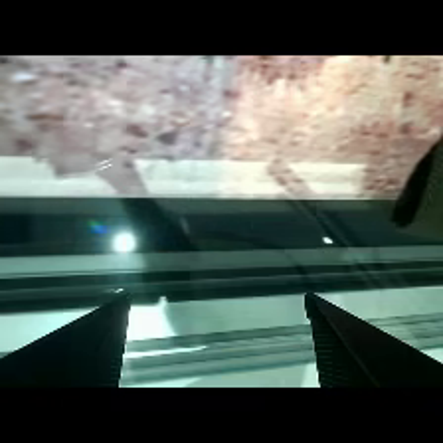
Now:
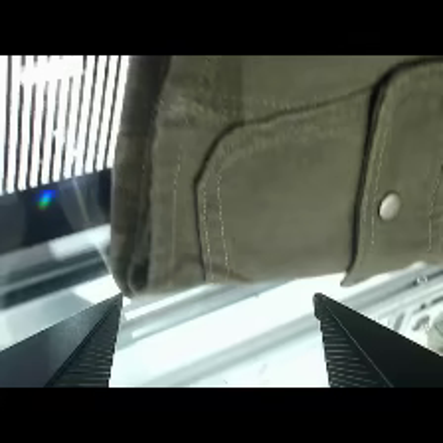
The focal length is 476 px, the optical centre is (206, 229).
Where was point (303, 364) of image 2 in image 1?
out of view
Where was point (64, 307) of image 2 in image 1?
[247, 311]
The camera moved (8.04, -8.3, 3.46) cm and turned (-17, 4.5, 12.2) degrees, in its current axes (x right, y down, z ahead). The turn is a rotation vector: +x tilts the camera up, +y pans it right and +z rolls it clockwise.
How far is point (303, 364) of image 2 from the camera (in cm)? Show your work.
In image 1: out of view, so can't triangulate
Depth by eye ≈ 42.3 cm
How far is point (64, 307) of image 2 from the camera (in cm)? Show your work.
In image 1: (247, 311)
Lens distortion: small
Corrected for the turn = (247, 311) rotated by (17, -4.5, -12.2) degrees = (211, 163)
Disparity in x = 211 − 64 = 147 px
Pixels from centre = 211 − 206 = 5 px
Depth = (focal length × move right − pixels from centre × move ahead) ÷ disparity = (476 × 8.04 − 5 × 3.46) ÷ 147 = (3827.04 − 17.3) ÷ 147 = 3809.74 ÷ 147 = 25.9 cm
